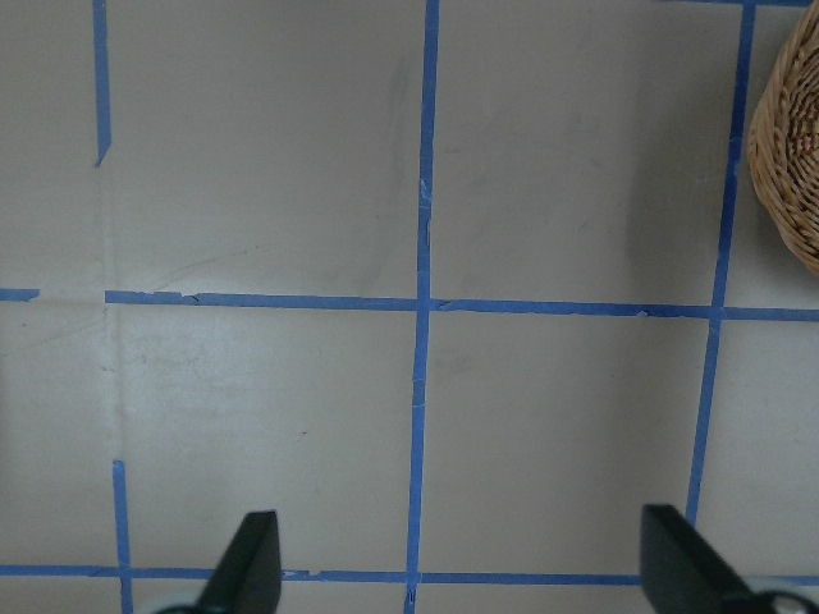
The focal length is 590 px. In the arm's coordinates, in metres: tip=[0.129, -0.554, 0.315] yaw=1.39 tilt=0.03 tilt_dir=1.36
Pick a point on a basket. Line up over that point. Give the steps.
Basket: pixel (783, 134)
Where the gripper would land: (419, 339)
Offset right in the image ≈ 0.236 m
Offset up in the image ≈ 0.140 m
Image right, in the arm's axes = (cos(yaw), sin(yaw)) = (cos(1.39), sin(1.39)) = (0.180, 0.984)
Image up, in the arm's axes = (-sin(yaw), cos(yaw)) = (-0.984, 0.180)
Move = offset right * image right + offset up * image up = 0.236 * (0.180, 0.984) + 0.140 * (-0.984, 0.180) = (-0.095, 0.257) m
Goal = tip + move = (0.129, -0.554) + (-0.095, 0.257) = (0.034, -0.297) m
Length of the move = sqrt((-0.095)^2 + 0.257^2) = 0.274 m
Lined up already (within 0.02 m)? 0.274 >= 0.02, so no
